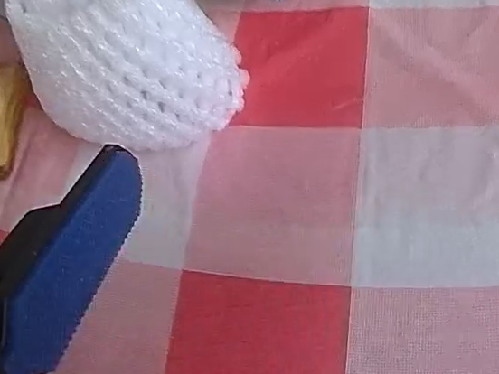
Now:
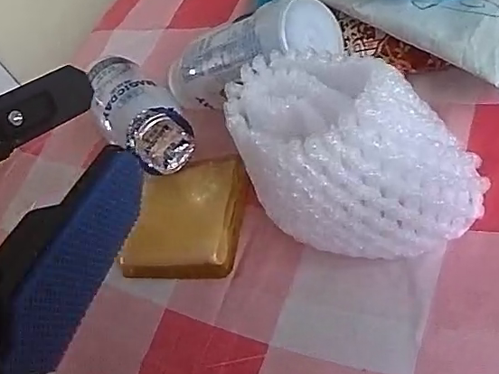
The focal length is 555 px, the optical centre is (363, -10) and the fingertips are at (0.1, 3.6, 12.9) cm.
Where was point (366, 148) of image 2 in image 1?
[127, 21]
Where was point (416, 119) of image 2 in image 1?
[175, 0]
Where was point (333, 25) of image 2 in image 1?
out of view
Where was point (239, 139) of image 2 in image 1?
[15, 27]
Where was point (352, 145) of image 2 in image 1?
[114, 19]
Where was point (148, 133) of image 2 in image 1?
out of view
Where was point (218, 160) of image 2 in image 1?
[0, 65]
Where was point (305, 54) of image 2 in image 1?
out of view
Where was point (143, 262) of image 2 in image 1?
out of view
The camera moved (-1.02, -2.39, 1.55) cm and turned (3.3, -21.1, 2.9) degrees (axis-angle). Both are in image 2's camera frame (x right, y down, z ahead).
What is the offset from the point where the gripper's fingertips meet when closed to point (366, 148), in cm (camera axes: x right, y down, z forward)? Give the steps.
Same point in image 1: (127, 21)
Lens distortion: large, but it mostly cancels out here
Without the rotation = (127, 21) rotated by (-3.3, 21.1, -2.9) degrees = (346, 56)
Parallax in y = 56 − 148 = -92 px
Pixels from centre = 56 − (-10) = 66 px
Depth = (focal length × move down − pixels from centre × move ahead) ÷ parallax = (555 × (-2.39) − 66 × 1.55) ÷ (-92) = (-1326.45 − 102.3) ÷ (-92) = -1428.75 ÷ (-92) = 15.5 cm
Right of the camera ≈ 0.1 cm
Down from the camera ≈ 4.6 cm
From the fingertips = (right, down, depth) − fingertips = (0.1, 4.6, 15.5) − (0.1, 3.6, 12.9) = (0.0, 1.0, 2.6) cm
Would the fingertips close on that exact spot? no
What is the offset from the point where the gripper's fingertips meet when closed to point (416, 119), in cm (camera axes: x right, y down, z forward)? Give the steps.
Same point in image 1: (175, 0)
Lens distortion: small
Without the rotation = (175, 0) rotated by (-3.3, 21.1, -2.9) degrees = (387, 35)
Parallax in y = 35 − 119 = -84 px
Pixels from centre = 35 − (-10) = 45 px
Depth = (focal length × move down − pixels from centre × move ahead) ÷ parallax = (555 × (-2.39) − 45 × 1.55) ÷ (-84) = (-1326.45 − 69.75) ÷ (-84) = -1396.2 ÷ (-84) = 16.6 cm
Right of the camera = (x − centre x) × depth ÷ focal length = (416 − 363) × 16.6 ÷ 555 = 1.6 cm
Down from the camera = (y − centre y) × depth ÷ focal length = (119 − (-10)) × 16.6 ÷ 555 = 3.9 cm
From the fingertips = (right, down, depth) − fingertips = (1.6, 3.9, 16.6) − (0.1, 3.6, 12.9) = (1.5, 0.3, 3.7) cm
Would the fingertips close on that exact spot? no
